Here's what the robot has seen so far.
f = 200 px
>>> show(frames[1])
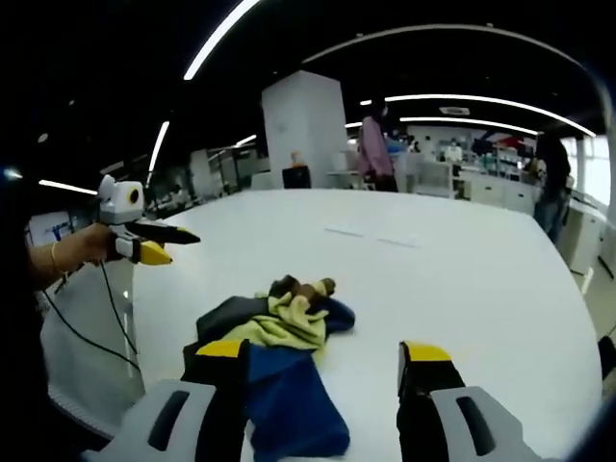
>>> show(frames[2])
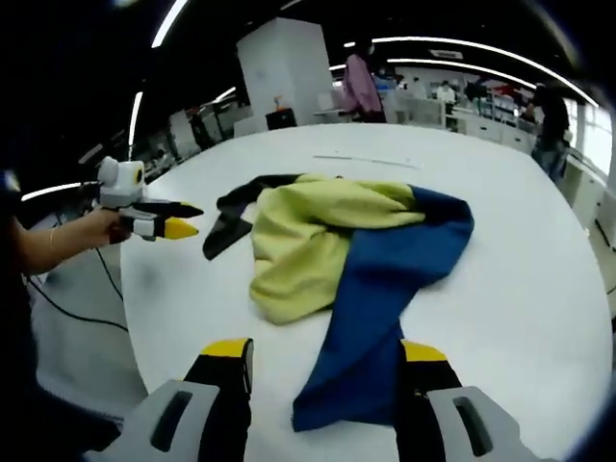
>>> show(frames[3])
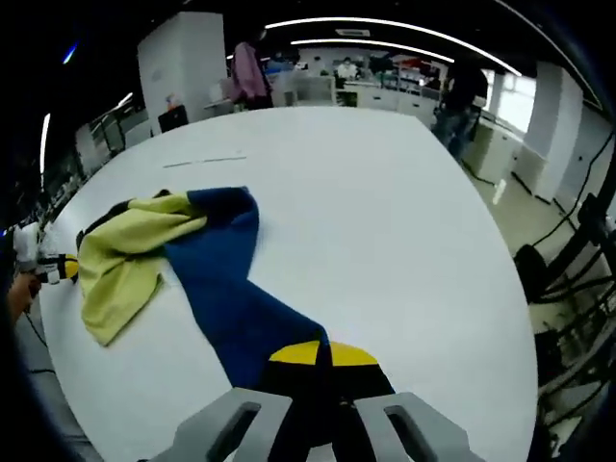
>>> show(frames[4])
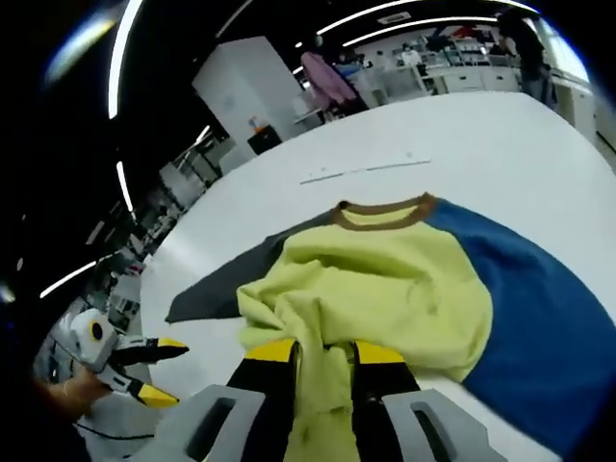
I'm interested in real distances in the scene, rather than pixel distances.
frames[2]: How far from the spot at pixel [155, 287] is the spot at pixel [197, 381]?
0.28 metres
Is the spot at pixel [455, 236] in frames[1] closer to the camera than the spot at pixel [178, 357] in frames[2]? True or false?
false
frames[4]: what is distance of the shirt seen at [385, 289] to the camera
0.17 metres
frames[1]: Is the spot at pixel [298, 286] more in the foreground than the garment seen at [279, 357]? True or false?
false
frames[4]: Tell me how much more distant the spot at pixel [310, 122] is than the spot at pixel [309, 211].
2.07 metres
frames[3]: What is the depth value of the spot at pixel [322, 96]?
1.69 metres
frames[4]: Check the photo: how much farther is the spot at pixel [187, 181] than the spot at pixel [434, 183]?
3.74 metres
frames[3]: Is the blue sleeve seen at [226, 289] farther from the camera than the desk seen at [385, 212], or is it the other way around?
the desk
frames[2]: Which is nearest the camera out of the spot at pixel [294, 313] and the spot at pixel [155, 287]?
the spot at pixel [294, 313]
